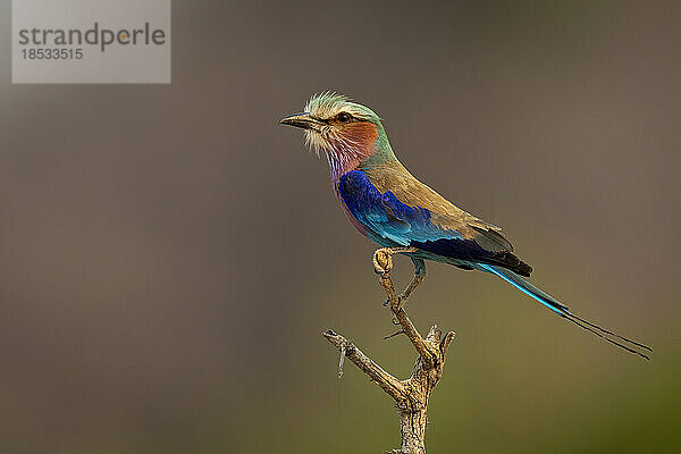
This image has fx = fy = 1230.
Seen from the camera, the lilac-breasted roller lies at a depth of 98.0 cm.
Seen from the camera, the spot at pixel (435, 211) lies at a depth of 98.4 cm.
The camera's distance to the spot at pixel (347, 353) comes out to 100.1 cm.
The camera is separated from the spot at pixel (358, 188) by 99.2 cm.
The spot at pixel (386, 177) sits 99.8 cm from the camera.
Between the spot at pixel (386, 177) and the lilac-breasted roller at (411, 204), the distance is 3.5 cm.
